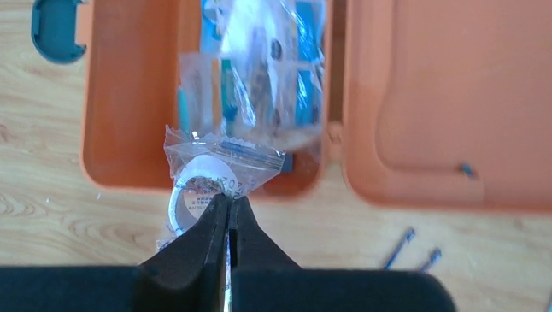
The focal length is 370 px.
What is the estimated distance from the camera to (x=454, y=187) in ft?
0.72

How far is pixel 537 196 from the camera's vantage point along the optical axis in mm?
225

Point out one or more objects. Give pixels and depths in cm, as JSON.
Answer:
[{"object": "orange box", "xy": [132, 80], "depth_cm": 27.4}, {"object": "white tape roll", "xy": [205, 172], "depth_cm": 14.1}]

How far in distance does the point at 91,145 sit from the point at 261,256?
0.631ft

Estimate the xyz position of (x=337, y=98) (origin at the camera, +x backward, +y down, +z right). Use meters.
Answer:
(-0.209, -0.032, 0.034)

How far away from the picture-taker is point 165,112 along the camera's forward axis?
1.064 feet

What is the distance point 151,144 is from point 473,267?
279 millimetres

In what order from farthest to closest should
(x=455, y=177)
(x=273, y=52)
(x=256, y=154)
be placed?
(x=273, y=52), (x=455, y=177), (x=256, y=154)

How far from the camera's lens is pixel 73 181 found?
370 mm

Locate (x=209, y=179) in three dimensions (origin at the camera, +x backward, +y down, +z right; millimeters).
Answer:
(-142, 9, -26)

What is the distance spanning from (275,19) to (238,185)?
0.18m

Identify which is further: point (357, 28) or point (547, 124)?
point (547, 124)

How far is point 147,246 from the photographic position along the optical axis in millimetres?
353

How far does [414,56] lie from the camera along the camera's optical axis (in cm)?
23.0

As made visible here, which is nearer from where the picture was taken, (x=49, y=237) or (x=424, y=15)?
(x=424, y=15)

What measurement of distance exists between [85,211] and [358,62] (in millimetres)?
310

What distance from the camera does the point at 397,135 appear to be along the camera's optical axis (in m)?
0.23

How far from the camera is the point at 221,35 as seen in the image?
1.059ft
